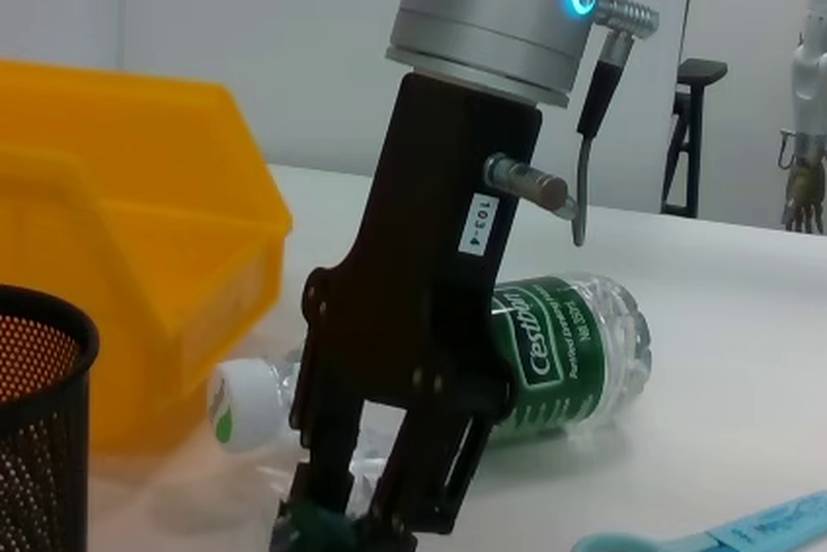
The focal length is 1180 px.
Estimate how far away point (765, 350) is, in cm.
57.6
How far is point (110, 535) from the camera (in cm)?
39.6
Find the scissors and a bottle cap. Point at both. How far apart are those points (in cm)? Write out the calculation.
Scissors: at (734, 551), depth ≈ 38.8 cm
Bottle cap: at (244, 400), depth ≈ 40.8 cm
Difference across the image ≈ 16.6 cm
Depth difference = 40.8 − 38.8 = 2.0 cm
Straight-line distance = √(difference across the image² + depth difference²) = √(16.6² + 2.0²) = 16.7 cm
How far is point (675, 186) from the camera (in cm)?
231.4
